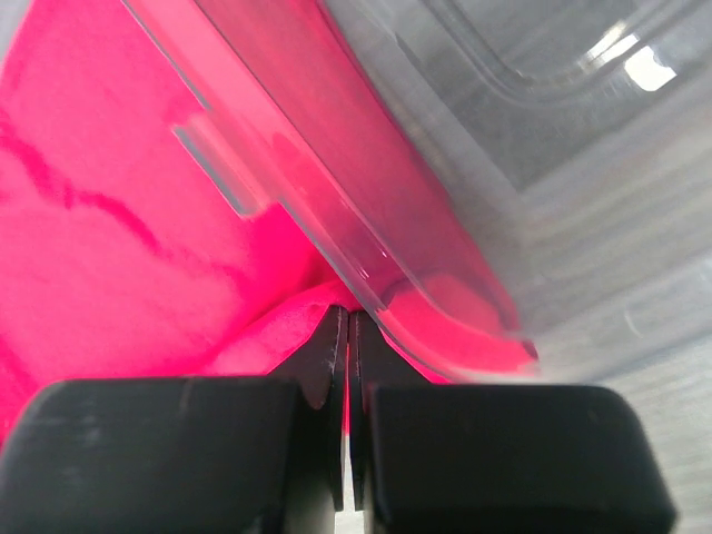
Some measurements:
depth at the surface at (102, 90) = 0.261 meters
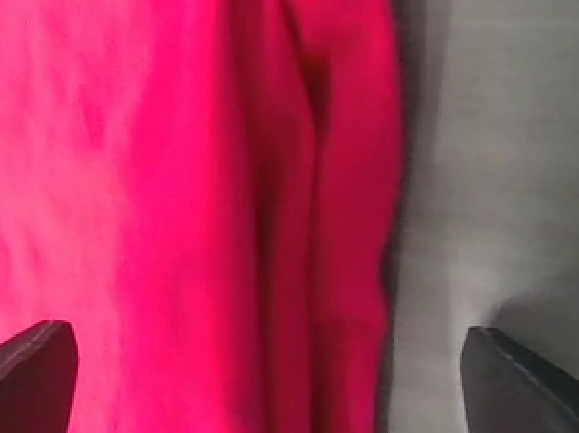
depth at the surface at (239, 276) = 0.143 meters
